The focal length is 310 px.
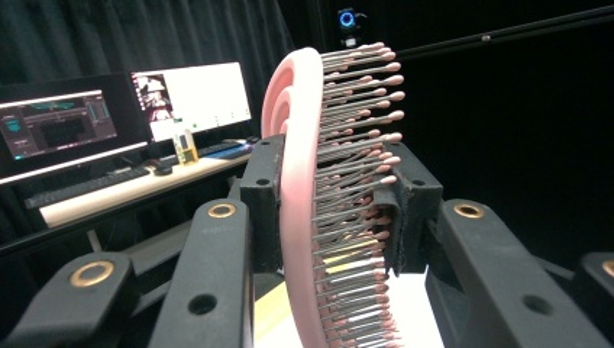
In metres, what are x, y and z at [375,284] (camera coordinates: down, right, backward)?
(0.035, 0.022, -0.098)

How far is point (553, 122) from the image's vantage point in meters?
0.952

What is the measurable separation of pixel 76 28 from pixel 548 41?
204.0 cm

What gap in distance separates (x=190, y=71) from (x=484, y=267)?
1.722m

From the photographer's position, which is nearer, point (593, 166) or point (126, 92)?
point (593, 166)

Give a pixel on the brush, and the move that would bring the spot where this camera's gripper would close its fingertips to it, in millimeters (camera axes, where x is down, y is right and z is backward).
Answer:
[299, 218], offset (5, -12, 30)

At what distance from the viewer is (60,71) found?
1.568m

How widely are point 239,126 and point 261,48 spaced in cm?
78.3

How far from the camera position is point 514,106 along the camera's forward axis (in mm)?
1013

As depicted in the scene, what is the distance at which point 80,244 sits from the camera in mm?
1439

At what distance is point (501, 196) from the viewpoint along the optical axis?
113.1cm

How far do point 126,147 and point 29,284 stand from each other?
0.653m

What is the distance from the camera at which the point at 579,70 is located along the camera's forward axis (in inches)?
34.41

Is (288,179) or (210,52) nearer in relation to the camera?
(288,179)

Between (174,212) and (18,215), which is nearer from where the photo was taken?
(18,215)

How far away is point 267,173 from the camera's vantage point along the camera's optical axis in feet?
0.290

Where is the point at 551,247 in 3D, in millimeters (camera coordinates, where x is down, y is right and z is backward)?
(253, 842, -1065)

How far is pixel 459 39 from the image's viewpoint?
1.053 metres
